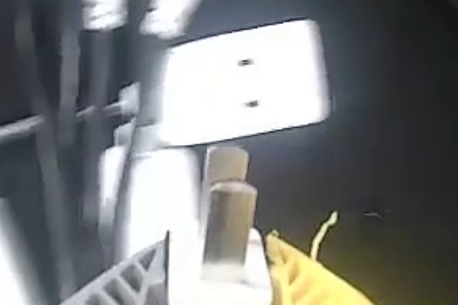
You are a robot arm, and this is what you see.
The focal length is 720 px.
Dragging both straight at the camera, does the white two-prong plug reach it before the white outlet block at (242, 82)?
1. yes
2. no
1
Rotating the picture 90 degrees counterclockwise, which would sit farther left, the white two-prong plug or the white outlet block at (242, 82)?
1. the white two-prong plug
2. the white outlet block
2
